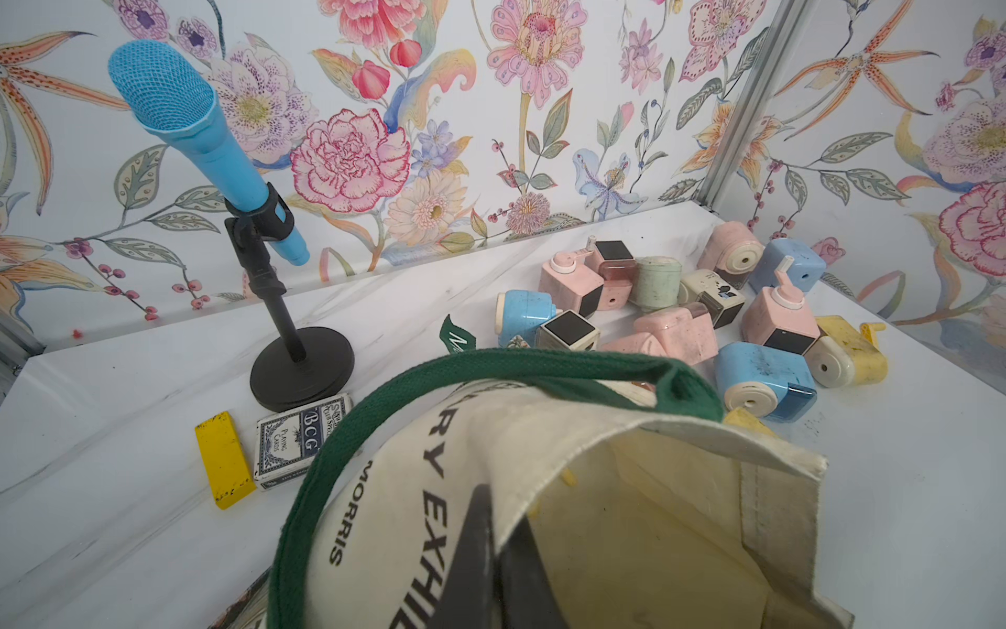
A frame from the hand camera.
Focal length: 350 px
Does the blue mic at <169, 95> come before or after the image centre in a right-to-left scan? after
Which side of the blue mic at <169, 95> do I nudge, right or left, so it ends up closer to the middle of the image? left
